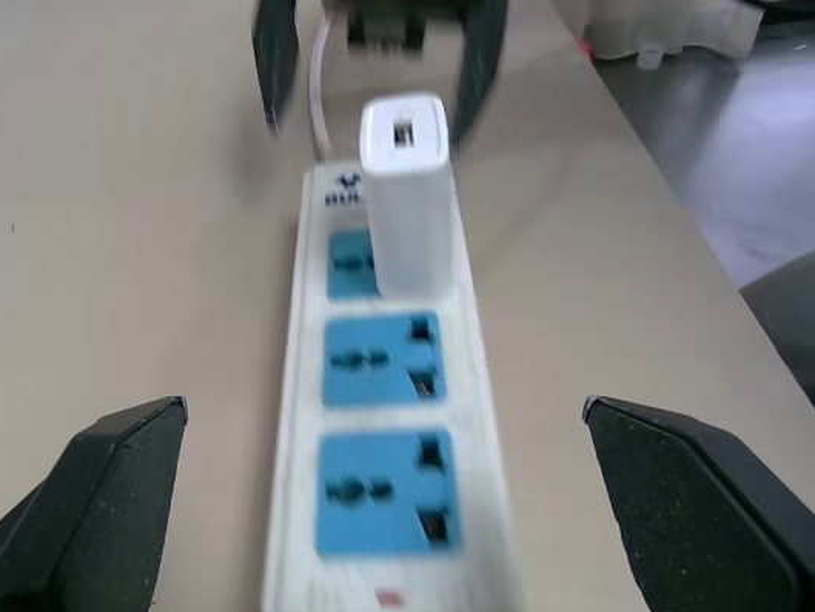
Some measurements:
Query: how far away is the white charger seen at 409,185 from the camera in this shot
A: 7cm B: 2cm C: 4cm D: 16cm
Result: D
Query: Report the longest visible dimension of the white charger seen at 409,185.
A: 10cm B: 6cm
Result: B
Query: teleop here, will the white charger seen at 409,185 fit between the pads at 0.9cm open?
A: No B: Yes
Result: A
